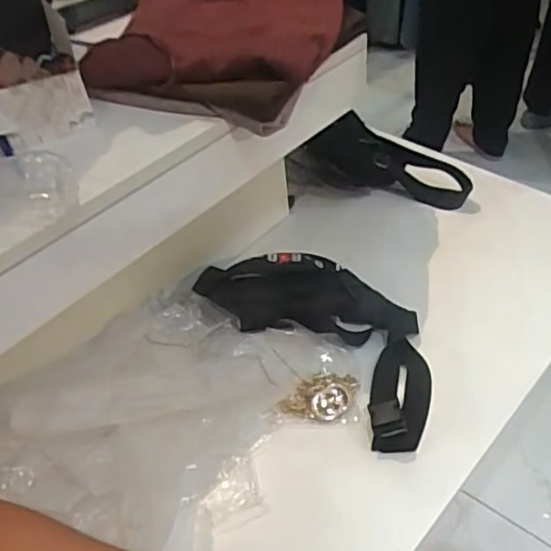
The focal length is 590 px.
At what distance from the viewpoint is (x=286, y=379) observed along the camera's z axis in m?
0.810

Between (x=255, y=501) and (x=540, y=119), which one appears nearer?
(x=255, y=501)

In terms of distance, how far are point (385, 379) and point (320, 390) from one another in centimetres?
9.5

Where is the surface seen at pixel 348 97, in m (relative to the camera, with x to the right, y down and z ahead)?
(0.118, -0.258, 0.959)

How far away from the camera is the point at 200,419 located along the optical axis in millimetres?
760

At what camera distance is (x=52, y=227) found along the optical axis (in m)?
0.638

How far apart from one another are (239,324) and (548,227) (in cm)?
59.1

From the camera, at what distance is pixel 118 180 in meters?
0.703

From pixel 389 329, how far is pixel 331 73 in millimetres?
374

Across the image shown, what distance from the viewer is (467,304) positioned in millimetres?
955

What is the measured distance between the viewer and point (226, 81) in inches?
30.43

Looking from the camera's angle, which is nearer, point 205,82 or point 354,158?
point 205,82

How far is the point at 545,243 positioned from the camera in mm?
1022

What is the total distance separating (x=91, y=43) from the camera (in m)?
0.963

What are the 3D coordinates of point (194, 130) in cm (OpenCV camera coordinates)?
(-8.7, -15.9, 75.6)

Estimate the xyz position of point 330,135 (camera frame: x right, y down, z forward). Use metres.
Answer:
(0.113, -0.253, 1.190)

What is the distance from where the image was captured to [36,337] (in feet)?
3.281

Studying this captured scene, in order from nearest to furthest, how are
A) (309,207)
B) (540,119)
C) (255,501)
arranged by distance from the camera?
1. (255,501)
2. (309,207)
3. (540,119)

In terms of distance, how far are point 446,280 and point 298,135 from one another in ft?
1.146

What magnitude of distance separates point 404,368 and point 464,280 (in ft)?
0.842

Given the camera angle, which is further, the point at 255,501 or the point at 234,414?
the point at 234,414

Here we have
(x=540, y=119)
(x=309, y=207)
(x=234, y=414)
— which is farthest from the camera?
(x=540, y=119)

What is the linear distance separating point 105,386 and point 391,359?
0.382 metres
